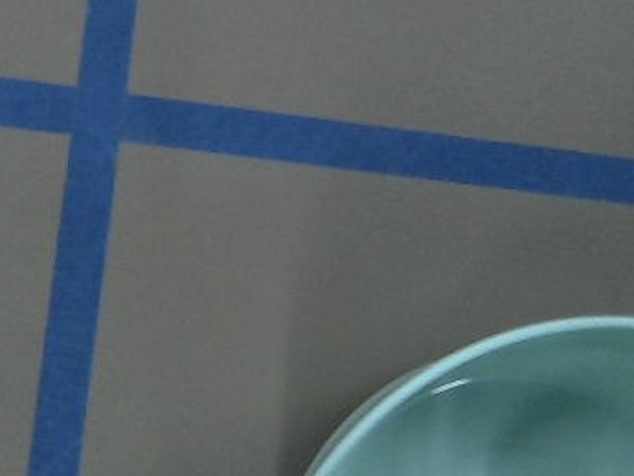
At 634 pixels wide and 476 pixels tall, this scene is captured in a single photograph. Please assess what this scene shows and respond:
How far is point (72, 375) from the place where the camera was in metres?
0.177

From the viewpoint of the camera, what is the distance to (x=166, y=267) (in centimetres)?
17.9

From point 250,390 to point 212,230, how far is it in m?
0.035

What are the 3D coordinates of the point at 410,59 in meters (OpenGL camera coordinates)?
(0.020, 0.039, -0.187)

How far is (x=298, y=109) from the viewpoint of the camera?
0.601 ft

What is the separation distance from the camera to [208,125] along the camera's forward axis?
0.180 meters

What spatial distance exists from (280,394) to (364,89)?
0.068m

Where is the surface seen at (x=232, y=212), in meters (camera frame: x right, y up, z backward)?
(-0.018, 0.006, -0.181)

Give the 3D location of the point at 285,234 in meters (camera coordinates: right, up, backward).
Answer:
(-0.007, 0.001, -0.183)

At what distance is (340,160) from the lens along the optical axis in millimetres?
185

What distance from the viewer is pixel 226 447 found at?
0.598 ft

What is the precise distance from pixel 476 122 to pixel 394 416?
6.6 cm

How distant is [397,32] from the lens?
0.611ft

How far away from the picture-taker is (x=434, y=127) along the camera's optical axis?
7.40 inches

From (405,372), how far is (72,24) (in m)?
0.103

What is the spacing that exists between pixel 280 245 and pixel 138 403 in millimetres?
45

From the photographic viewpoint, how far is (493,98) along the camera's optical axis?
190mm

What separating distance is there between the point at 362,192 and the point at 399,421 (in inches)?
1.96

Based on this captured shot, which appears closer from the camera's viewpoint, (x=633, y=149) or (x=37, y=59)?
(x=37, y=59)
